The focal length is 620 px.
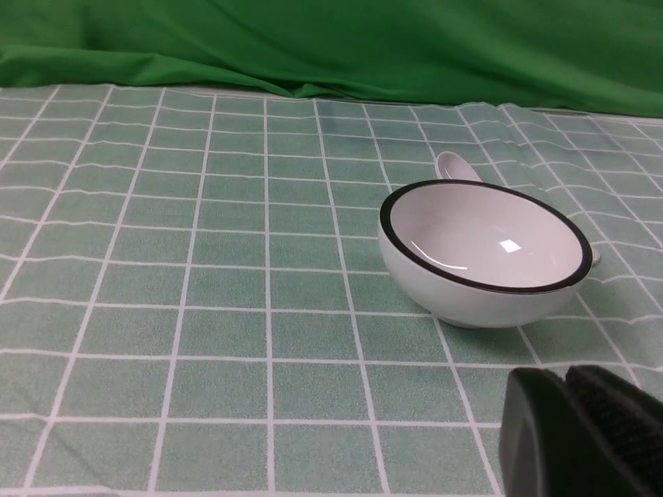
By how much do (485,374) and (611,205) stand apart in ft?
0.776

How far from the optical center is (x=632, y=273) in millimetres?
422

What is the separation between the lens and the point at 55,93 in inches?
21.91

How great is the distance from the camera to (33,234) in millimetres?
385

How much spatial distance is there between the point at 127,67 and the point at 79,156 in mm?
146

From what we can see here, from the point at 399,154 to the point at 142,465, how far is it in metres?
0.354

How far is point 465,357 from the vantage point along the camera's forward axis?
0.342 metres

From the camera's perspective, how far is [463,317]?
0.322m

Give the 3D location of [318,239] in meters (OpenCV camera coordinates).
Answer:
(-0.009, -0.006, 0.419)

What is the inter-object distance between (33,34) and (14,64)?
0.041 metres

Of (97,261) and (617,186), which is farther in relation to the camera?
(617,186)

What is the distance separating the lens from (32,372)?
0.296 metres

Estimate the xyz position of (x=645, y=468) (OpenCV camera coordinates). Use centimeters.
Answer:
(4.3, 3.0, 8.7)

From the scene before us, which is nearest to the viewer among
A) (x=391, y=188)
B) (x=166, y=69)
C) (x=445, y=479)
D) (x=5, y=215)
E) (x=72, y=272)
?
(x=445, y=479)

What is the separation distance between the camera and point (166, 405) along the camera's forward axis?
0.952 feet

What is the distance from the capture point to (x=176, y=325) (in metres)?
0.335

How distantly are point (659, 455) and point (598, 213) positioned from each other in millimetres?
427

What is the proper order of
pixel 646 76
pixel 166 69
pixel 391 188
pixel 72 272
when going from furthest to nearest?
pixel 646 76 > pixel 166 69 > pixel 391 188 > pixel 72 272

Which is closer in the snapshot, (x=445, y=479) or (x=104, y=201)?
(x=445, y=479)

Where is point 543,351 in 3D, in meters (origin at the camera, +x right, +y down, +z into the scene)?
(0.118, 0.057, 0.352)

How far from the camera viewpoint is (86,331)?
323 mm

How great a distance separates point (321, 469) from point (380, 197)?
0.248 meters

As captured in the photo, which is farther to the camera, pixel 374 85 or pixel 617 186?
pixel 374 85
